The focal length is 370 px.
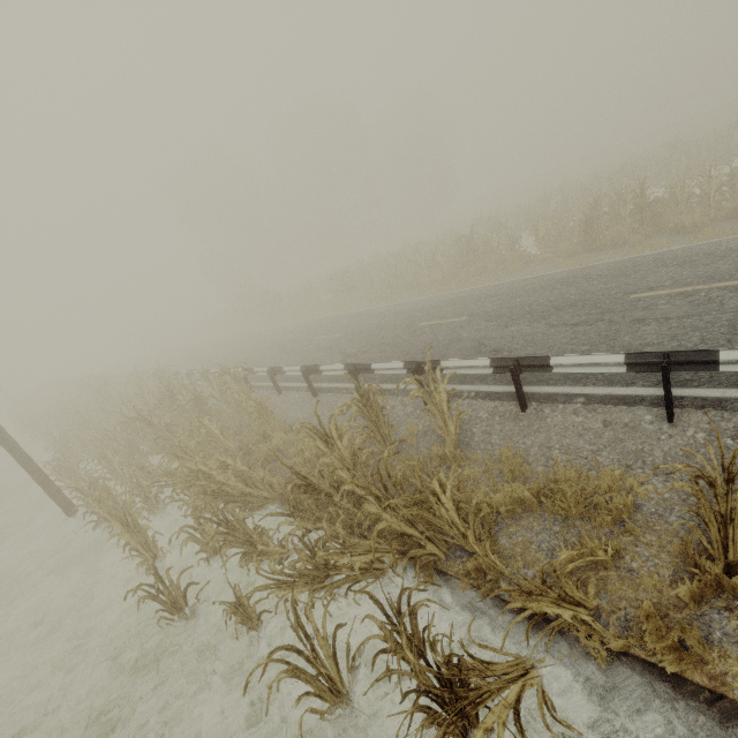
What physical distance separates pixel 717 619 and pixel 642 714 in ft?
3.20

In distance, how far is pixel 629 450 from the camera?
480 cm

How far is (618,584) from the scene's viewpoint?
3.44 m

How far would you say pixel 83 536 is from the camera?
10.0 meters

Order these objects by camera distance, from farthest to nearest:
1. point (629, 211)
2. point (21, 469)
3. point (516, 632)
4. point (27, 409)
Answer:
point (27, 409)
point (21, 469)
point (629, 211)
point (516, 632)

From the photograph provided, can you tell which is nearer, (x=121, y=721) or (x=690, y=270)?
(x=121, y=721)

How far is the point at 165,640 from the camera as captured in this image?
5953mm

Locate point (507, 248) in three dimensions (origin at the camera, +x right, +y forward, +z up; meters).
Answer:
(6.47, 17.17, 5.61)

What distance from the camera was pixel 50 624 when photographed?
738 centimetres

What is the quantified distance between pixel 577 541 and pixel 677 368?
8.87 feet

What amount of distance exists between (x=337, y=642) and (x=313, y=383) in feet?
24.5

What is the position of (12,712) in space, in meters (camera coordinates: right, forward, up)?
(-5.66, 5.85, -5.44)

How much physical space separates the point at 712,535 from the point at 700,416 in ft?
7.66

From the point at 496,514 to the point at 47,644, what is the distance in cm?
862

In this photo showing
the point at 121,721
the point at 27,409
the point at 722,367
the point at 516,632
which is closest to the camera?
the point at 516,632

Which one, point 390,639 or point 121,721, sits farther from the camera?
point 121,721

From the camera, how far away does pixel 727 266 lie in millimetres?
7672

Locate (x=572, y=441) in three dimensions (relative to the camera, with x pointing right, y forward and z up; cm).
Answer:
(294, 533, -104)

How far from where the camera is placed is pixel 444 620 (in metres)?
4.30

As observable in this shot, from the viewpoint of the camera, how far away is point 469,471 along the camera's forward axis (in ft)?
17.8
